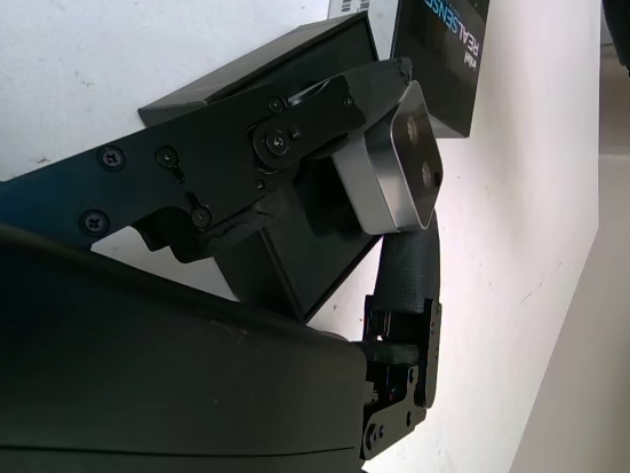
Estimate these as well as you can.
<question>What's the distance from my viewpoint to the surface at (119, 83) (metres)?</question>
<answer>0.14m</answer>
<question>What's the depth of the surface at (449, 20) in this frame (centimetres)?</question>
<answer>23cm</answer>
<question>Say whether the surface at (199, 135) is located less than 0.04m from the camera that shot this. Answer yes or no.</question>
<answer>No</answer>
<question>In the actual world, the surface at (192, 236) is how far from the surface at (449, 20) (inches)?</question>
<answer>8in</answer>
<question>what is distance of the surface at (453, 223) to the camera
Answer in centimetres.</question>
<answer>36cm</answer>
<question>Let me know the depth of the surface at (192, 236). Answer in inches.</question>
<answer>3in</answer>
